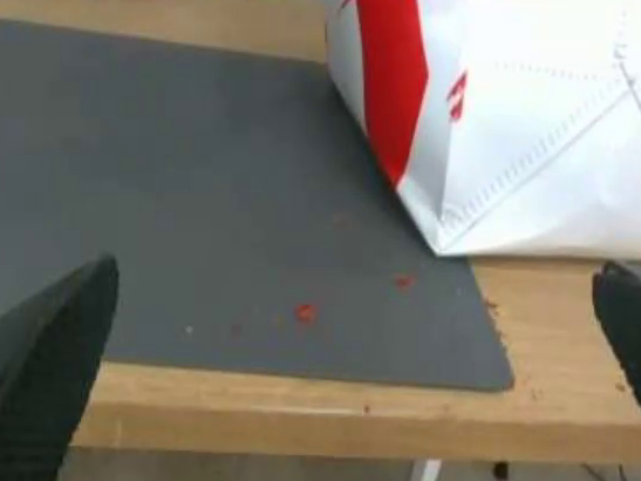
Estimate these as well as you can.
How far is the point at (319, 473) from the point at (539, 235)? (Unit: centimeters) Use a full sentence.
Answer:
The distance separating the point at (319, 473) and the point at (539, 235) is roughly 101.5 cm.
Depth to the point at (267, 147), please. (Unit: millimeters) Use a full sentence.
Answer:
Relative to the camera, the point at (267, 147) sits at a depth of 412 mm.
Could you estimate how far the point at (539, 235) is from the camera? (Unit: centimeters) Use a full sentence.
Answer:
The estimated depth of the point at (539, 235) from the camera is 32.7 cm.
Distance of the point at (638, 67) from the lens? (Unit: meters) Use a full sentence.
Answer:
The depth of the point at (638, 67) is 0.311 m.
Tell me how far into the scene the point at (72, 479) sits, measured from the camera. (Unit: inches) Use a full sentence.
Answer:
In camera coordinates, the point at (72, 479) has a depth of 44.4 in.
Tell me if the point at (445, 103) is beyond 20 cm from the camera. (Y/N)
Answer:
Y
